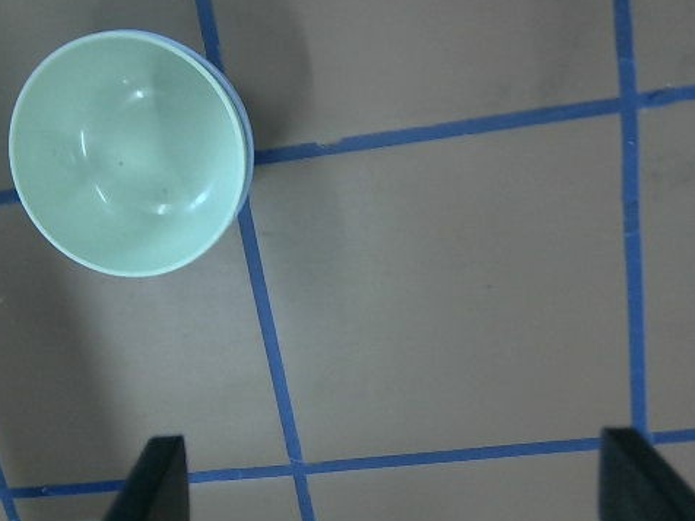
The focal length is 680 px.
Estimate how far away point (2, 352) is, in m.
0.50
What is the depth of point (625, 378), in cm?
45.9
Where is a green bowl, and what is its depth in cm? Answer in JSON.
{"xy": [133, 145], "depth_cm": 43.6}
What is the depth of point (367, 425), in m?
0.49
